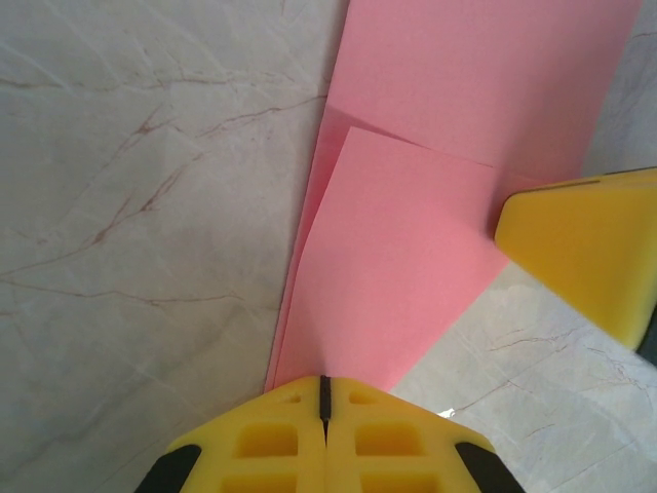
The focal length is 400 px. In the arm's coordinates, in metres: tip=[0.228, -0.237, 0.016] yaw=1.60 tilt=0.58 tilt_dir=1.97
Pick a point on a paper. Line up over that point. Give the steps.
Paper: at (496, 84)
Going straight down, the gripper lands at: (320, 395)
Error right in the picture ≈ 0.050 m
Error up in the picture ≈ 0.071 m
Picture right, in the arm's axes = (cos(yaw), sin(yaw)) = (cos(1.60), sin(1.60)) = (-0.029, 1.000)
Picture up, in the arm's axes = (-sin(yaw), cos(yaw)) = (-1.000, -0.029)
Move = error right · picture right + error up · picture up = 0.050 · (-0.029, 1.000) + 0.071 · (-1.000, -0.029) = (-0.072, 0.048) m
New position = tip + move = (0.228, -0.237) + (-0.072, 0.048) = (0.156, -0.189) m
Distance to move = √((-0.072)² + 0.048²) = 0.087 m
Lined up already (within 0.02 m)? 0.087 ≥ 0.02, so no
